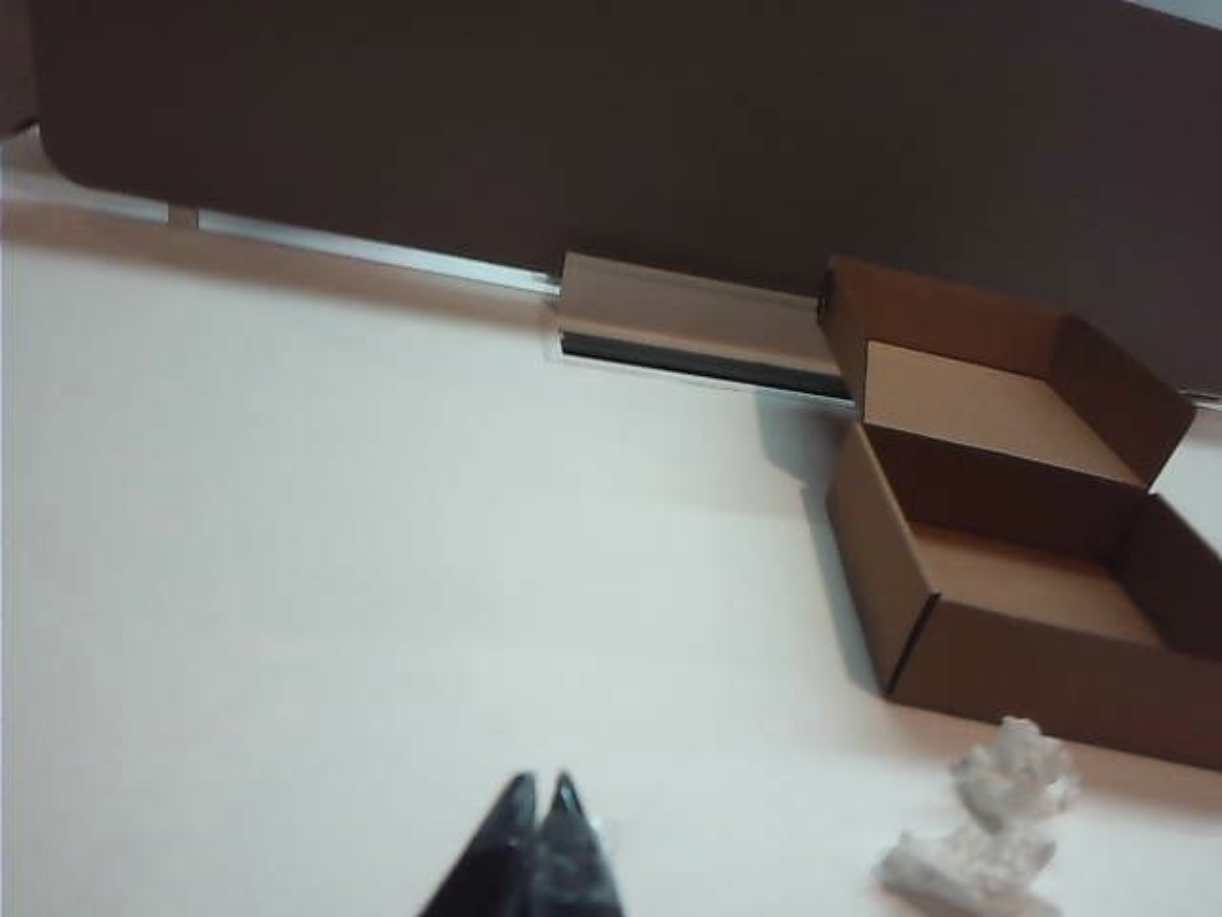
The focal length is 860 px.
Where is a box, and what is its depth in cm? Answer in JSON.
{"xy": [1024, 581], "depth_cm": 53.9}
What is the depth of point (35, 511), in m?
0.395
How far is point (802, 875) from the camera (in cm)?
31.8
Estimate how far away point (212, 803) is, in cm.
29.1
